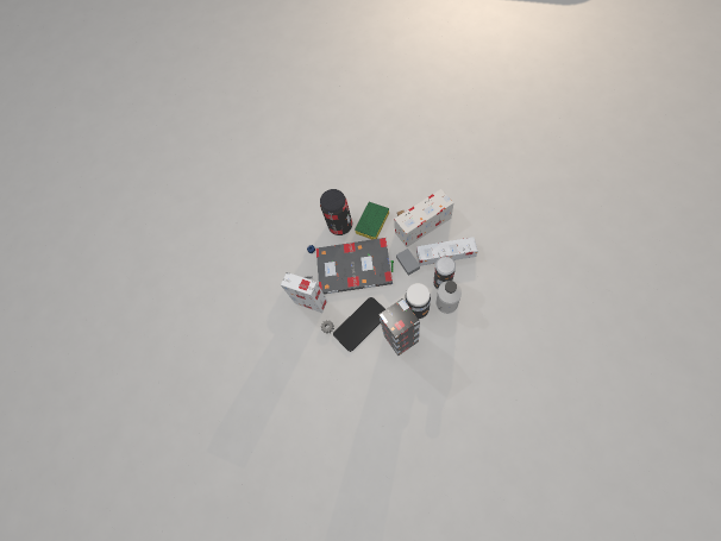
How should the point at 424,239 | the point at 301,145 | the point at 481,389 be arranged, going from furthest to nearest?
1. the point at 301,145
2. the point at 424,239
3. the point at 481,389

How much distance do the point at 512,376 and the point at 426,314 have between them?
0.897 feet

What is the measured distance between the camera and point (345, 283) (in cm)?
126.7

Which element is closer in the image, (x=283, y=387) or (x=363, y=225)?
(x=283, y=387)

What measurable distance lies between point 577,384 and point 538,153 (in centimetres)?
72.4

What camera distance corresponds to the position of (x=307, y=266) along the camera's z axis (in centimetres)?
131.9

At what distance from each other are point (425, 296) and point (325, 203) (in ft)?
1.259

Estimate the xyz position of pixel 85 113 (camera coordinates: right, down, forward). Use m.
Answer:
(-1.068, -0.609, 1.678)

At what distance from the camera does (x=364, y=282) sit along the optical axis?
4.141 ft

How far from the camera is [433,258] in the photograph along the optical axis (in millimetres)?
1241

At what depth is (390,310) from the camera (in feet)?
3.341

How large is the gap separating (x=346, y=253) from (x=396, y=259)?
0.152m

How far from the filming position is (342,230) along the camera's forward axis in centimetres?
131.2

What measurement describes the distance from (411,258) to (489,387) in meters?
0.413

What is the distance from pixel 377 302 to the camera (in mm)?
1242

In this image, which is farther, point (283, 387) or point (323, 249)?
point (323, 249)

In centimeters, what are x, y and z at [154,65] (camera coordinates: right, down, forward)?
(-83.2, -82.5, 173.9)

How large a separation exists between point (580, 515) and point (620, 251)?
27.65 inches

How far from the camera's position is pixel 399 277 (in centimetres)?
127.3

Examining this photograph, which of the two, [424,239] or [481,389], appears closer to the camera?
[481,389]

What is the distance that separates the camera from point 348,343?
1.206 metres

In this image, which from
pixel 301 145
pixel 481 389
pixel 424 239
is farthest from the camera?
pixel 301 145

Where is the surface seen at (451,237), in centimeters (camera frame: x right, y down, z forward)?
(27.6, -10.1, 130.4)
